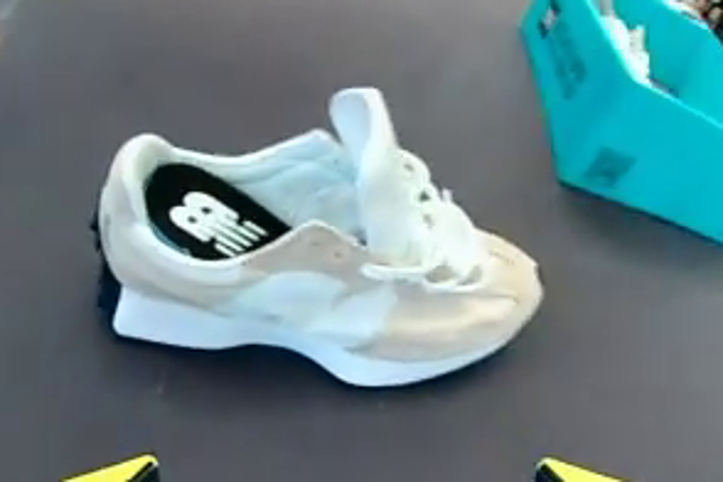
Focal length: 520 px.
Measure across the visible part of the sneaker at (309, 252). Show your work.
Physical span ≈ 21.6 cm
Edges: (117, 295), (467, 217)
Span in the image = sqrt((467 - 117)^2 + (295 - 217)^2) = 359 px
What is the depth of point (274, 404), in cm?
31.1
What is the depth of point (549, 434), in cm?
33.6
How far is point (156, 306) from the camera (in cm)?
28.8
